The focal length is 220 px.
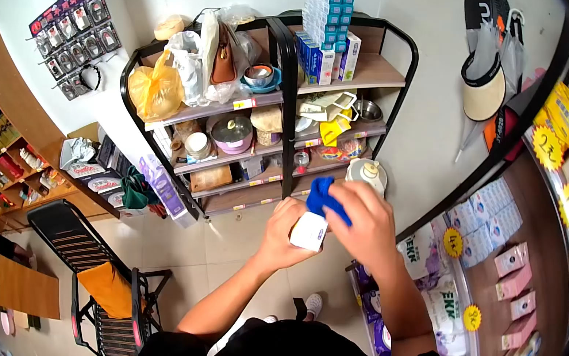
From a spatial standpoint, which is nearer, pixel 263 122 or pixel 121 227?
pixel 263 122

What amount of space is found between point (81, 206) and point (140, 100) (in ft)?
6.862

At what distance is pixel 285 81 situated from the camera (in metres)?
0.849

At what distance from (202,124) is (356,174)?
3.320ft

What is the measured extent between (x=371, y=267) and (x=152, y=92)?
0.907m

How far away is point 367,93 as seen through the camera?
1404mm

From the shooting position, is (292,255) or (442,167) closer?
(292,255)

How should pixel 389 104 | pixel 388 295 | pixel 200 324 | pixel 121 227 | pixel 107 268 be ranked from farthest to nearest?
1. pixel 121 227
2. pixel 389 104
3. pixel 107 268
4. pixel 200 324
5. pixel 388 295

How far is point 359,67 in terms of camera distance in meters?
1.129

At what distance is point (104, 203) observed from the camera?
1.426 metres

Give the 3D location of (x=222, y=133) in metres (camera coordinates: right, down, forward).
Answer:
(-0.333, -0.240, 1.154)

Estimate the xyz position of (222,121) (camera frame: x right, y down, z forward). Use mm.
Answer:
(-325, -301, 1130)

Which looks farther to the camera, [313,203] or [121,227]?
[121,227]

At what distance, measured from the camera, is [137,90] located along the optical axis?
2.321 feet

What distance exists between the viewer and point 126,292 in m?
0.866

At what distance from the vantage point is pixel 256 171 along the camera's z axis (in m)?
1.413

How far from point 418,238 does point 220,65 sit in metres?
1.062

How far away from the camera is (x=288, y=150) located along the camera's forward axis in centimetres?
125.8

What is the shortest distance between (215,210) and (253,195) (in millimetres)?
336

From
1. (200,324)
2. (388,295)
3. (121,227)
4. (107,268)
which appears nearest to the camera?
(388,295)

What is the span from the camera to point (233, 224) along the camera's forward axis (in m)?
1.756

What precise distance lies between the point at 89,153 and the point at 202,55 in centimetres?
108.5

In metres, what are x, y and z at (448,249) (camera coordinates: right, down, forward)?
(0.531, 0.226, 0.545)
